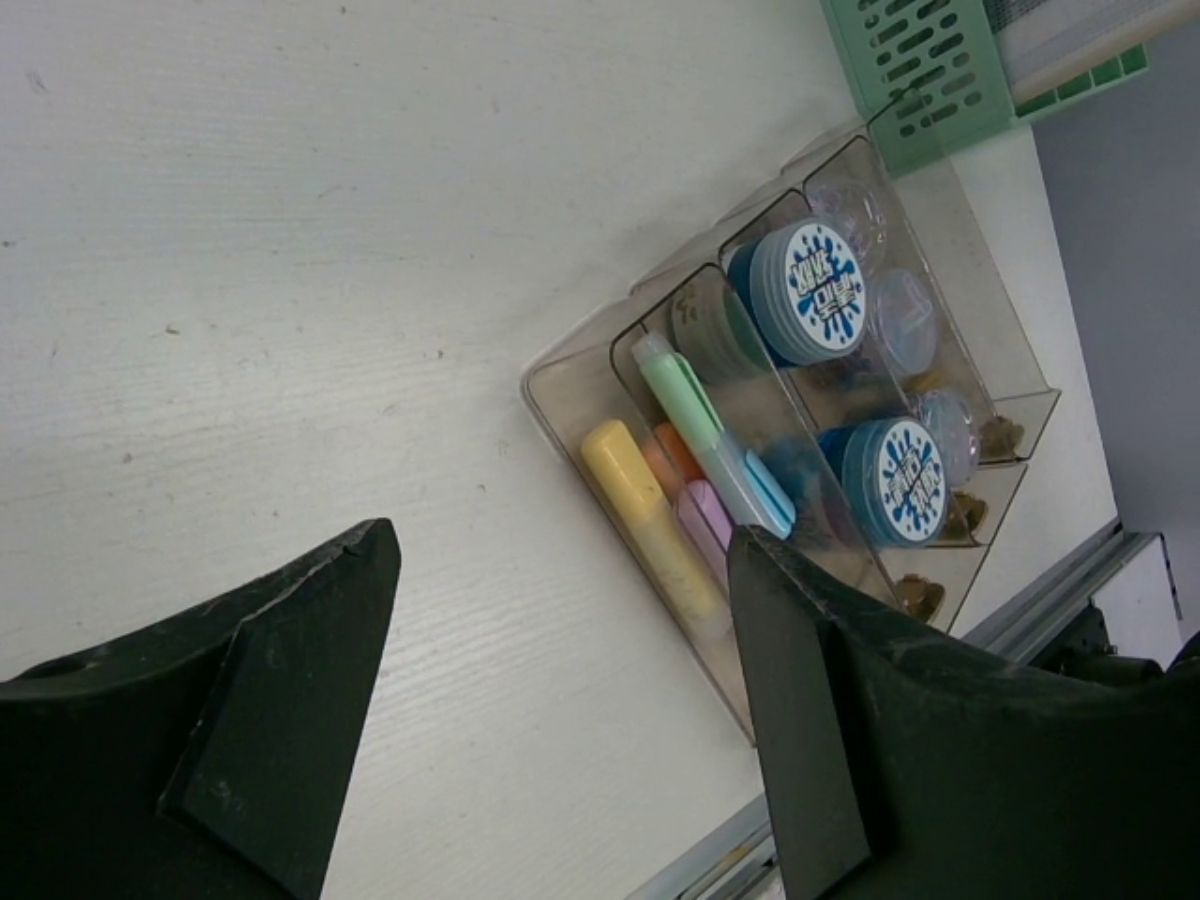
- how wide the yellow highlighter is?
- 0.021 m
